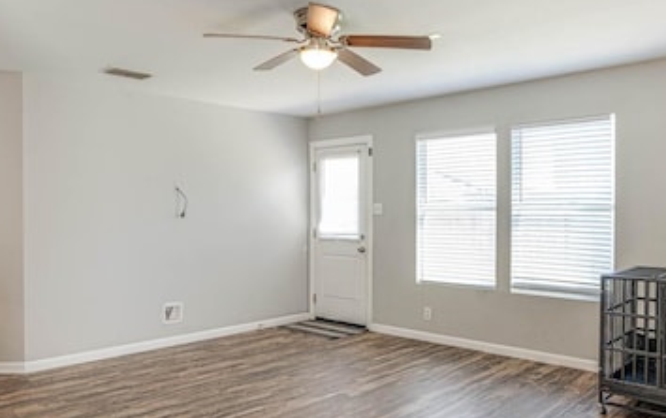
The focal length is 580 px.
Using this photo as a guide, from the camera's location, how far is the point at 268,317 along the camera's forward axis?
659 centimetres

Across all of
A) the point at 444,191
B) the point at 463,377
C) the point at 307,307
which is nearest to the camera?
the point at 463,377

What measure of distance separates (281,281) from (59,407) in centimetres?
314

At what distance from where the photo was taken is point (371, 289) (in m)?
6.39

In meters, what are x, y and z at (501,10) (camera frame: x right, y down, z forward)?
(0.96, -1.12, 3.40)

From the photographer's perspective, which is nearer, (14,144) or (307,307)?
(14,144)

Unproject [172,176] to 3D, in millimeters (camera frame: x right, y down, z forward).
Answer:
(-1577, -310, 5772)

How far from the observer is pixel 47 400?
13.4 ft

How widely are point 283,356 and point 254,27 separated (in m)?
2.94

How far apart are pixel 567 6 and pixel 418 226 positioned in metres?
2.98

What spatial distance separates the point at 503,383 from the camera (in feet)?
14.4

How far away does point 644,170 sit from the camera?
4420mm

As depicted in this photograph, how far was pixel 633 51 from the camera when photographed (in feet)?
13.8

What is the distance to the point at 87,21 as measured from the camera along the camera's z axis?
359 cm

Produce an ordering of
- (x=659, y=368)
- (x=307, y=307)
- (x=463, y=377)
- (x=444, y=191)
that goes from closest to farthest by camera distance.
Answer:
1. (x=659, y=368)
2. (x=463, y=377)
3. (x=444, y=191)
4. (x=307, y=307)

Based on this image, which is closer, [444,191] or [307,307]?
[444,191]

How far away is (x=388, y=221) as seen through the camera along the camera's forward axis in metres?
6.24

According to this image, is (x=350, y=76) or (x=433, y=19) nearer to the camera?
(x=433, y=19)

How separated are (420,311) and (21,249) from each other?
12.2ft

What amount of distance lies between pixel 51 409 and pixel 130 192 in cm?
220

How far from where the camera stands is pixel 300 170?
275 inches

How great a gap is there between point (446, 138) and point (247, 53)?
2.31 m

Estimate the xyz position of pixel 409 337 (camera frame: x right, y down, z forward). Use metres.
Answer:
(0.79, 1.35, 5.99)
